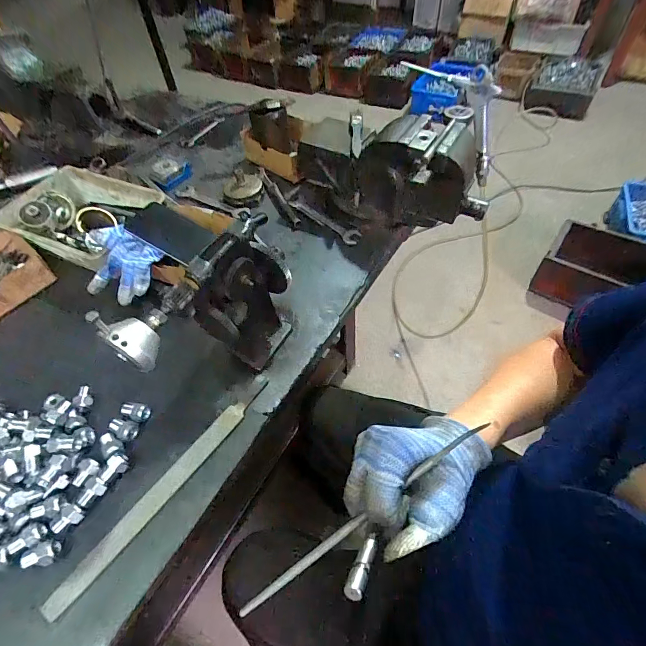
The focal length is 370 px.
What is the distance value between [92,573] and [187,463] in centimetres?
12.7

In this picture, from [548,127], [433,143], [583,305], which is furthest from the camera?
[548,127]

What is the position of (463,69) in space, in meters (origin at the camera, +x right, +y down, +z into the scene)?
(0.835, -1.508, 2.197)

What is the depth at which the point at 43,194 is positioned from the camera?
64.9 centimetres

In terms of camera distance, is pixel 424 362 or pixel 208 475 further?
pixel 424 362

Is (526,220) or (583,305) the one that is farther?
(526,220)

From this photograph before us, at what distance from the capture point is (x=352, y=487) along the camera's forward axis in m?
0.266

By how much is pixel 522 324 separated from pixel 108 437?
1.202 meters

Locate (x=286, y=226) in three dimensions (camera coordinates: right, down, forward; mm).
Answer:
(-67, -175, 667)

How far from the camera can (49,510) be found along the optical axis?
38.7 cm

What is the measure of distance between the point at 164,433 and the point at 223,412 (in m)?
0.078

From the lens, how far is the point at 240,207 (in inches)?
27.32

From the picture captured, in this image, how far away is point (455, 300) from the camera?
1244 mm

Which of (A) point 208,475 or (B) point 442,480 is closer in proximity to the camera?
(B) point 442,480

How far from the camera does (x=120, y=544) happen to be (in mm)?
377

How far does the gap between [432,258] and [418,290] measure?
0.200 meters

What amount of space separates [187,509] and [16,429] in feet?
0.726

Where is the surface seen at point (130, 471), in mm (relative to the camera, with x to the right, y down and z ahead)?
(-224, 173, 429)

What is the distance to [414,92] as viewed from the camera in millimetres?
1948

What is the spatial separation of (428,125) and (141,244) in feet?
1.573

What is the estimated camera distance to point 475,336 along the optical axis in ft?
3.899

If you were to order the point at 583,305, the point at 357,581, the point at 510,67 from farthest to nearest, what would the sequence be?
the point at 510,67 > the point at 583,305 > the point at 357,581

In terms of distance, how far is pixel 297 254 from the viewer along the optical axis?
2.062 feet
